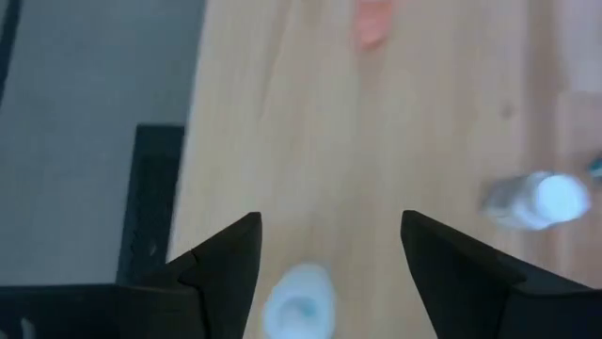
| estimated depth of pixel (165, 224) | 63 cm |
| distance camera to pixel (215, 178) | 20 cm |
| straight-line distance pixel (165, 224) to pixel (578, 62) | 70 cm |
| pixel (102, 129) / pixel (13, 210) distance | 47 cm |
